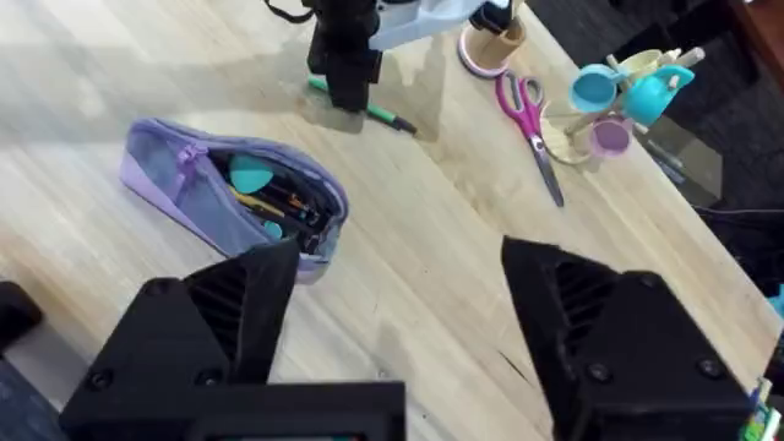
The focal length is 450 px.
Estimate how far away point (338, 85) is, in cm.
44.2
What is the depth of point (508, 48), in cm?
58.3
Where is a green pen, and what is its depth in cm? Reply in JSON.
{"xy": [376, 112], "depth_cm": 54.5}
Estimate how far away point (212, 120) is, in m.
0.486
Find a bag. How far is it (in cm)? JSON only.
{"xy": [178, 159], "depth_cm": 38.4}
